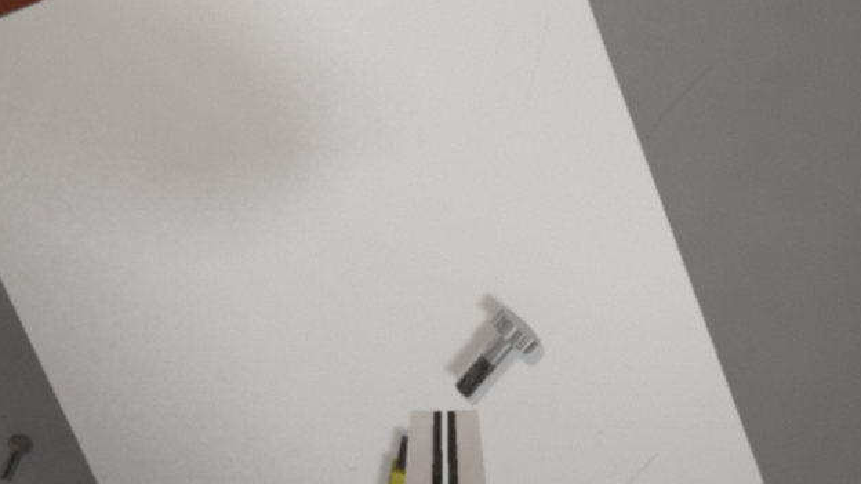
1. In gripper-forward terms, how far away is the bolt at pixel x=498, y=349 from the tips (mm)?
111 millimeters
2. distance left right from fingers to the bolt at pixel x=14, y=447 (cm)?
17.1 centimeters left
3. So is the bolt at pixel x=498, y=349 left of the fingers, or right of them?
right
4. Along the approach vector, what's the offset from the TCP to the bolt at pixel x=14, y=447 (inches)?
4.6 inches
